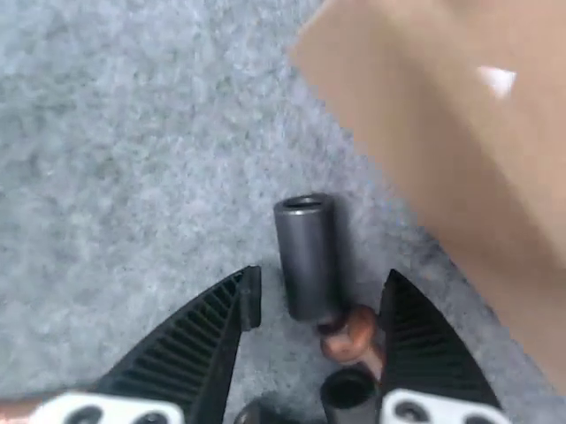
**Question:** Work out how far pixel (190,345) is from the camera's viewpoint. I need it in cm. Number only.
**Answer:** 9.3

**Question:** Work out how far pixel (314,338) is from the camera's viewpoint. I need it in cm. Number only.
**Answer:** 13.6

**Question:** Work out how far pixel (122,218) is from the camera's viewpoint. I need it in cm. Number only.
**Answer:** 11.6

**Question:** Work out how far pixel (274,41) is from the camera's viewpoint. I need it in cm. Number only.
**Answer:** 11.3

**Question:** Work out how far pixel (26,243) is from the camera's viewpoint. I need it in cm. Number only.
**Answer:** 11.3

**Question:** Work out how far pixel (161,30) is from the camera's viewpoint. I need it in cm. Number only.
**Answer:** 10.8

